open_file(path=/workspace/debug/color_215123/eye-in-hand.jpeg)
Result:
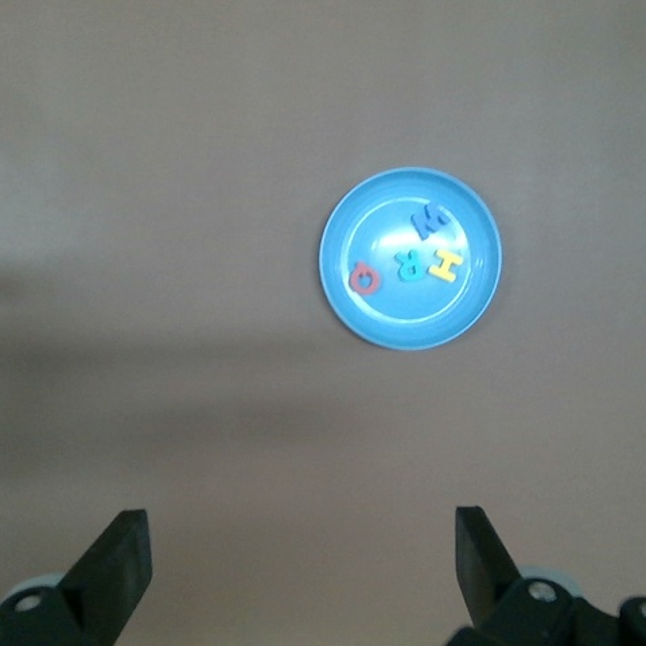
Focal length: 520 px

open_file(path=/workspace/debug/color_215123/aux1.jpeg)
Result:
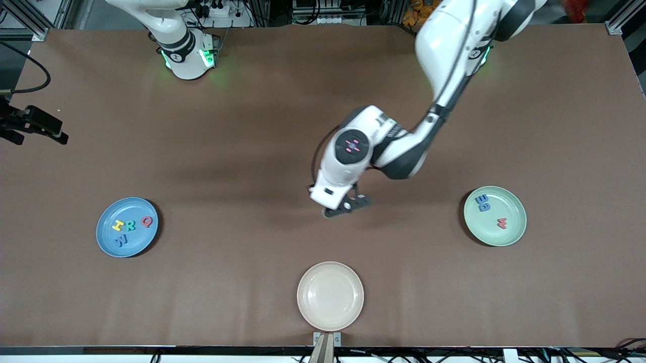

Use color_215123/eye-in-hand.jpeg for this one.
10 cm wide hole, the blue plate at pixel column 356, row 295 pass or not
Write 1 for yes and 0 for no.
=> 0
